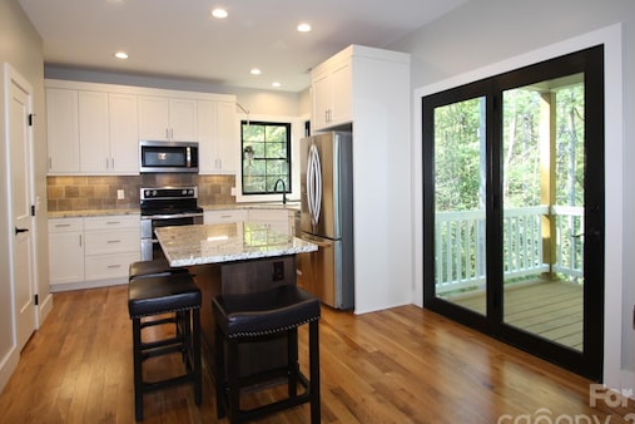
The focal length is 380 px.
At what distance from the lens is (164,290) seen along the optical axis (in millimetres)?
2155

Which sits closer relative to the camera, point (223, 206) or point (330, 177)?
point (330, 177)

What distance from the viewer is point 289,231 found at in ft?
16.7

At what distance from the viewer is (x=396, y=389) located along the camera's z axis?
2376mm

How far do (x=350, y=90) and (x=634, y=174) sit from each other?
221cm

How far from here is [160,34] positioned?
12.0 ft

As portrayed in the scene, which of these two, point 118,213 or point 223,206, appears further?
point 223,206

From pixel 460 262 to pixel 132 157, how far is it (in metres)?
4.13

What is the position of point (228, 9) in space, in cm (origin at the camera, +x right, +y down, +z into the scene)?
(-75, -170, 311)

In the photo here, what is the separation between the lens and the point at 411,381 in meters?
2.46

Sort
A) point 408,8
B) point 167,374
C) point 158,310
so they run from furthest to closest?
point 408,8 → point 167,374 → point 158,310

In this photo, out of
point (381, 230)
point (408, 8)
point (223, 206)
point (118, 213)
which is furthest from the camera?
point (223, 206)

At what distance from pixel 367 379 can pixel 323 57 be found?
3440 mm

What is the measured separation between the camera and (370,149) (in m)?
3.62

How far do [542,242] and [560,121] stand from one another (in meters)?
0.89

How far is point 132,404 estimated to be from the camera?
7.45ft

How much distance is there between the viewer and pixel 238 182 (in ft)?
19.1

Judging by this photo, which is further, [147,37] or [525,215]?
[147,37]

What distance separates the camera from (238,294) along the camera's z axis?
213 centimetres

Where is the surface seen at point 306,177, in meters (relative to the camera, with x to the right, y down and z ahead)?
(-0.12, -0.37, 3.99)

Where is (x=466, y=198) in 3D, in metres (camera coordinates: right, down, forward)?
(1.31, -0.12, 3.37)

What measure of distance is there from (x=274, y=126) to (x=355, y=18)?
294cm

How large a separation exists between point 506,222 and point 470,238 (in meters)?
0.46
